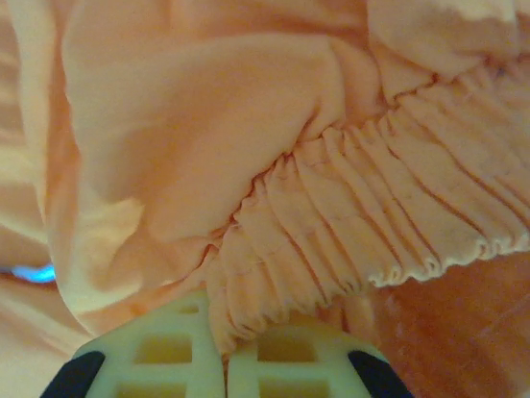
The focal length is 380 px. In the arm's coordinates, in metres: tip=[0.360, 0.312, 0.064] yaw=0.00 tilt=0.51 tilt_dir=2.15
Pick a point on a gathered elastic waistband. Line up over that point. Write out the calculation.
Gathered elastic waistband: at (367, 226)
Going straight down, the gripper lands at: (226, 307)
Error right in the image: about 0.032 m
Error up in the image: about 0.023 m
Image right, in the arm's axes = (cos(yaw), sin(yaw)) = (cos(0.00), sin(0.00)) = (1.000, 0.000)
Image up, in the arm's axes = (-sin(yaw), cos(yaw)) = (0.000, 1.000)
Move = error right * image right + error up * image up = 0.032 * (1.000, 0.000) + 0.023 * (0.000, 1.000) = (0.032, 0.023) m
Goal = tip + move = (0.360, 0.312) + (0.032, 0.023) = (0.392, 0.335) m
Distance to move = sqrt(0.032^2 + 0.023^2) = 0.039 m
Lined up before moving (within 0.02 m)? 0.039 >= 0.02, so no
